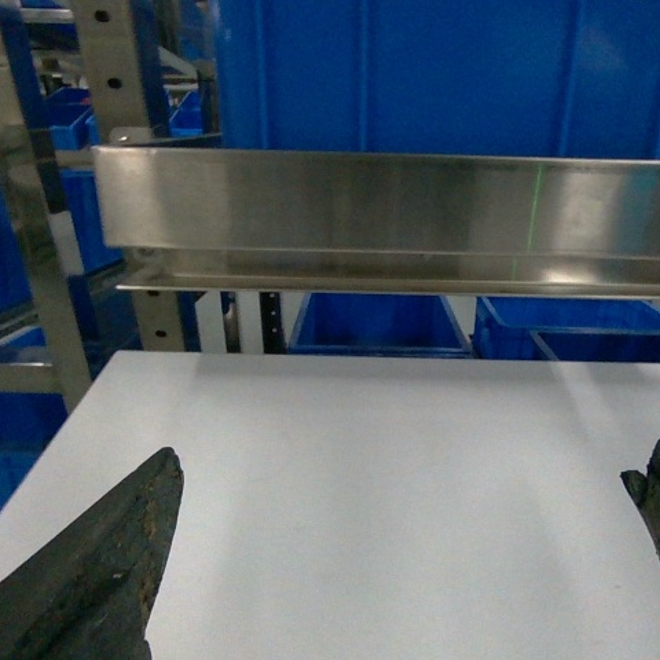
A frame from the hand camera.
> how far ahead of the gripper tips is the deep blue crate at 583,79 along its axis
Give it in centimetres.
Something like 32.9 centimetres.
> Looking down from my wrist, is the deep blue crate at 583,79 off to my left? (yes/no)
no
